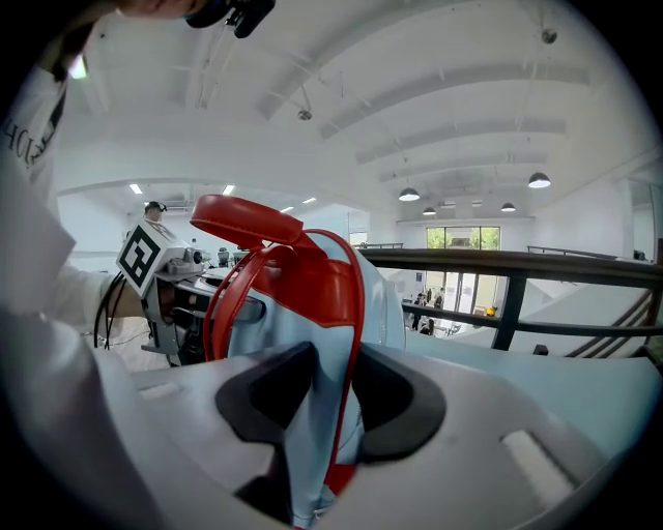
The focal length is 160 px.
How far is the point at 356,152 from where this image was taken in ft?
6.36

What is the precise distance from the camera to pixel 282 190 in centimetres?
175.4

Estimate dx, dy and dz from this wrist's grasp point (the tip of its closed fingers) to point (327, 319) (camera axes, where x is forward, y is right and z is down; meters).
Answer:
(-0.014, 0.004, -0.020)

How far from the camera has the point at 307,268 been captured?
0.10m

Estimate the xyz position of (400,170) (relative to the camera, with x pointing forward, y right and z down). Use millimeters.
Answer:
(2312, 1165, -1642)

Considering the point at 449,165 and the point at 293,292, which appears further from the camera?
the point at 449,165

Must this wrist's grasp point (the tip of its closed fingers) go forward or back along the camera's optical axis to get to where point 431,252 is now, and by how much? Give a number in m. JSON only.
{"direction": "forward", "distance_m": 0.195}

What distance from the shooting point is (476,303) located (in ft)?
10.26

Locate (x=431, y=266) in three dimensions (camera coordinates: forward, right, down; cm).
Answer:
(30.2, 21.2, 0.1)

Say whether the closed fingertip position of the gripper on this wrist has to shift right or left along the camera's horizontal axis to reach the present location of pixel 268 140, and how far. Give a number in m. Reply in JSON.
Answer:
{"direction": "left", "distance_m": 0.696}

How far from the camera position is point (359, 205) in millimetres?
2633

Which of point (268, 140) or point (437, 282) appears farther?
point (437, 282)

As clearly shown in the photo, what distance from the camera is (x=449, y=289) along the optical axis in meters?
3.56

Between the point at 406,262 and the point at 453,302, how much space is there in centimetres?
454.5

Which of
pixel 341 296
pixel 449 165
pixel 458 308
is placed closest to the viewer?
pixel 341 296

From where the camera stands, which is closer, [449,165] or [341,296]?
[341,296]

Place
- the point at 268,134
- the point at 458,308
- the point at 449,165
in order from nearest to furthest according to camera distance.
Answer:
the point at 268,134, the point at 449,165, the point at 458,308

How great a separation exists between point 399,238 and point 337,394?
4.17 m

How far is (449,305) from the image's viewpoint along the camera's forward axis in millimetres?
3609

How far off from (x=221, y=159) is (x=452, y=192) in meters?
3.89

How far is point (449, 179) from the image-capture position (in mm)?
2266

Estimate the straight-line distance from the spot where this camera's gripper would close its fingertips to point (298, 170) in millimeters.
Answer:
2140

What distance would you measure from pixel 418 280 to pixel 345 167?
129.00 inches

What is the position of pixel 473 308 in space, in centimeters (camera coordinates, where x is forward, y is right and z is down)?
(317.7, 369.0, 112.6)

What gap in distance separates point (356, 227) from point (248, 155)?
232.4 centimetres

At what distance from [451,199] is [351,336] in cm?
369.5

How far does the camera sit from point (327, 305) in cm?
9.4
